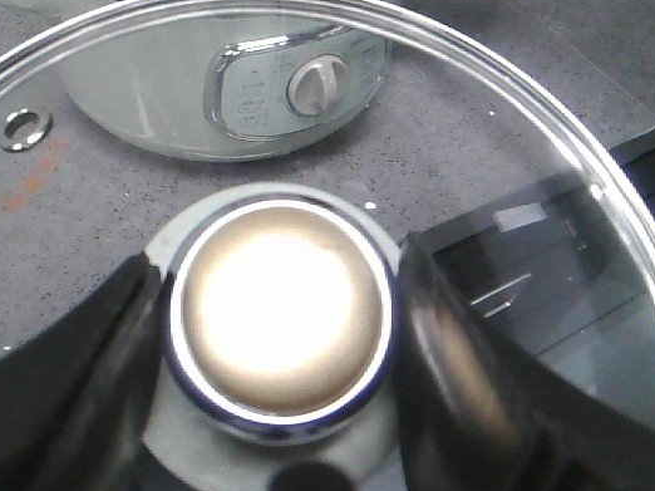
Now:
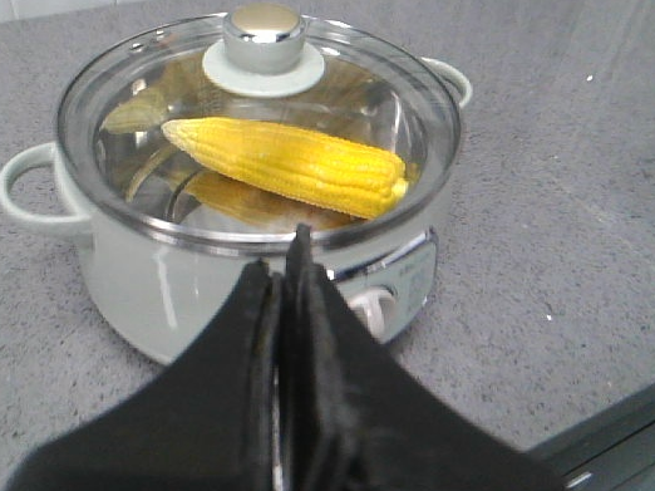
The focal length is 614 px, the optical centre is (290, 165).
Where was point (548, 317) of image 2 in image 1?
[491, 112]
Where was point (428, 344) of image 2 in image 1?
[382, 134]
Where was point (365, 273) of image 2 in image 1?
[317, 39]
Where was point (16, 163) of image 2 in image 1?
out of view
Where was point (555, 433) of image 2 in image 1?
[491, 198]
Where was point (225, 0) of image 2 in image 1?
out of view
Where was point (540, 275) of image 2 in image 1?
hidden
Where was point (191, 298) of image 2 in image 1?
[158, 69]
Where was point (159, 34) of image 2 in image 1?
out of view
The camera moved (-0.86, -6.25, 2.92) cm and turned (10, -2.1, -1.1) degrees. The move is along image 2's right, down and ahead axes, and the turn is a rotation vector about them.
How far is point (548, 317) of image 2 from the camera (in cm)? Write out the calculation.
In image 1: (491, 112)
Lens distortion: small
Without the rotation = (491, 112) rotated by (-10, 2.1, 1.1) degrees = (516, 224)
Parallax in y = 224 - 317 = -93 px
Pixels from centre = 224 - 165 = 59 px
Depth = (focal length * move down - pixels from centre * move ahead) / parallax = (614 * (-6.25) - 59 * 2.92) / (-93) = (-3837.5 - 172.28) / (-93) = -4009.78 / (-93) = 43.1 cm
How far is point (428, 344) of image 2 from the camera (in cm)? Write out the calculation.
In image 1: (382, 134)
Lens distortion: small
Without the rotation = (382, 134) rotated by (-10, 2.1, 1.1) degrees = (405, 244)
Parallax in y = 244 - 344 = -100 px
Pixels from centre = 244 - 165 = 79 px
Depth = (focal length * move down - pixels from centre * move ahead) / parallax = (614 * (-6.25) - 79 * 2.92) / (-100) = (-3837.5 - 230.68) / (-100) = -4068.18 / (-100) = 40.7 cm
